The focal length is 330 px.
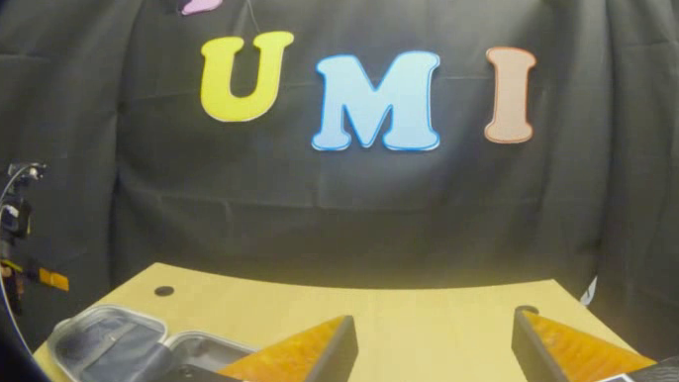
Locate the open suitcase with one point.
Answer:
(116, 350)

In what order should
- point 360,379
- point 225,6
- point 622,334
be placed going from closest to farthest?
point 360,379 < point 622,334 < point 225,6

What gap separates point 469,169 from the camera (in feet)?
2.524

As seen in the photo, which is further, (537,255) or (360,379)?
(537,255)

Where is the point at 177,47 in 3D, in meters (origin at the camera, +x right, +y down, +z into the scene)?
(-0.547, -0.493, 0.847)

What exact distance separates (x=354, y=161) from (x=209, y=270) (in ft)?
1.917

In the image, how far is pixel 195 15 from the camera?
824mm

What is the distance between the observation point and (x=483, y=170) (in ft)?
2.503

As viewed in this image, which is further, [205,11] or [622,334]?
[205,11]

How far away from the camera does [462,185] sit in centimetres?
77.8

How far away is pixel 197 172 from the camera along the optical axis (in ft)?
2.905

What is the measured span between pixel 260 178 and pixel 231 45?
1.454 ft

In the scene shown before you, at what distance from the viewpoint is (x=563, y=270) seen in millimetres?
757

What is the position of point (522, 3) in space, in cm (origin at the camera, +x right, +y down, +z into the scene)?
(46.8, -61.9, 67.5)

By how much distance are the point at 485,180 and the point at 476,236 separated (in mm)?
168

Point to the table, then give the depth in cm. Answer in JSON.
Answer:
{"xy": [433, 326], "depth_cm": 57.4}

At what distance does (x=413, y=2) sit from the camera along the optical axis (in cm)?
73.3

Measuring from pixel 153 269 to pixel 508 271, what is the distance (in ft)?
3.266

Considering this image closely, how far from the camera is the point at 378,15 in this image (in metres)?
0.754
